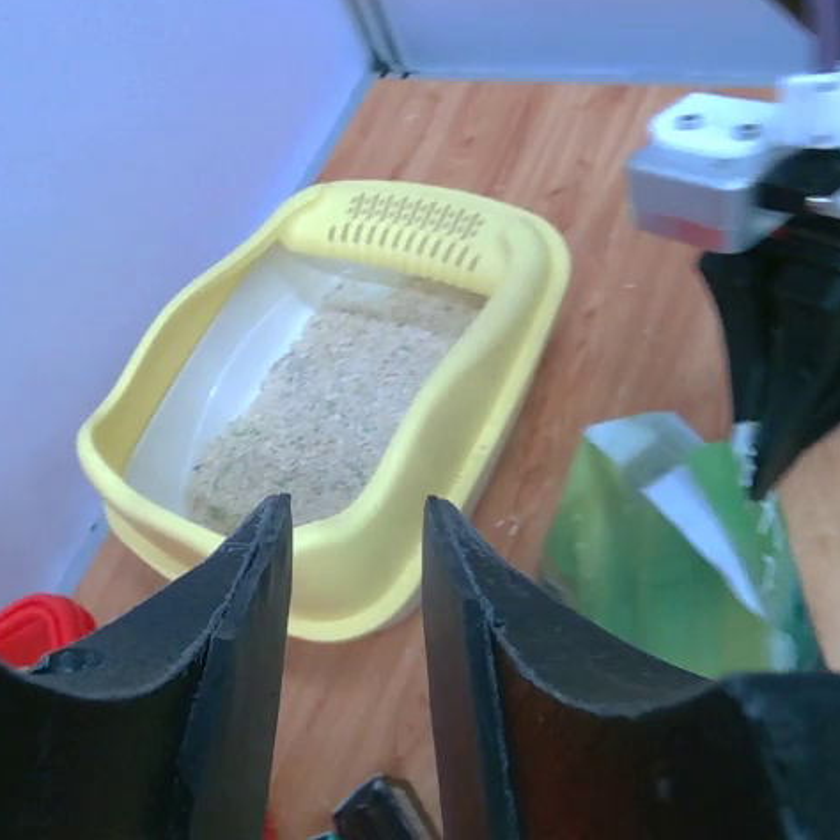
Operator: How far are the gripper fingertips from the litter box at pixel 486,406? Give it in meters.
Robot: 0.366 metres
